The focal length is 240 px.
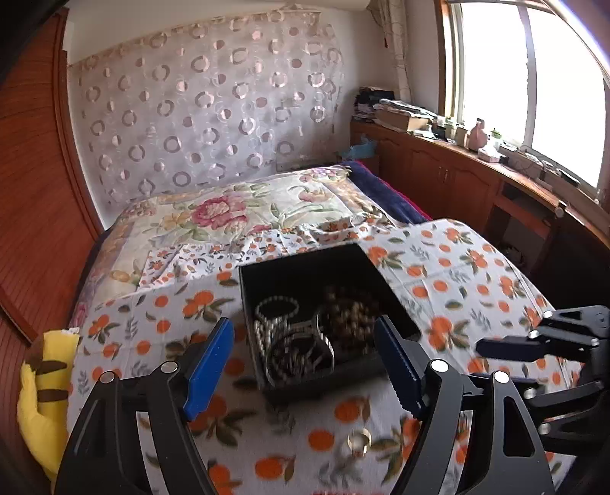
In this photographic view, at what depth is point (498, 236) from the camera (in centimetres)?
116.2

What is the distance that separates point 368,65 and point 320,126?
0.836 meters

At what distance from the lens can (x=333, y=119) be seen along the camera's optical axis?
186.9 cm

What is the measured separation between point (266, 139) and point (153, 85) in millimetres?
1119

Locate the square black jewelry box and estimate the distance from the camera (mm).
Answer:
(317, 274), 255 mm

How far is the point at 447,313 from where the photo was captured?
235 millimetres

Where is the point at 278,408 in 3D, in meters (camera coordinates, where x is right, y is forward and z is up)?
(-0.022, 0.171, -0.128)

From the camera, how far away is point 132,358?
0.647 ft

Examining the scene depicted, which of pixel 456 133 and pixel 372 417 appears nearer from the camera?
pixel 372 417

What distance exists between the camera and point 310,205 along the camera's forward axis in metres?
1.018

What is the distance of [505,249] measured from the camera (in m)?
1.145

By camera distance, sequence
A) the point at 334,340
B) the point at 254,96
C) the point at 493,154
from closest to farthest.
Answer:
the point at 334,340
the point at 493,154
the point at 254,96

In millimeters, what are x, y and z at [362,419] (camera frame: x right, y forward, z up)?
(48, 159, -134)

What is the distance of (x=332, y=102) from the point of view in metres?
1.757

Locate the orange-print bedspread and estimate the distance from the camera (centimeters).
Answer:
(458, 274), 28.1 centimeters

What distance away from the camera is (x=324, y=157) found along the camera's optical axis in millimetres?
2062

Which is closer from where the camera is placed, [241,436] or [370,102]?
[241,436]

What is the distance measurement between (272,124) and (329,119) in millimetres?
523

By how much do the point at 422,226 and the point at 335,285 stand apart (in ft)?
0.735
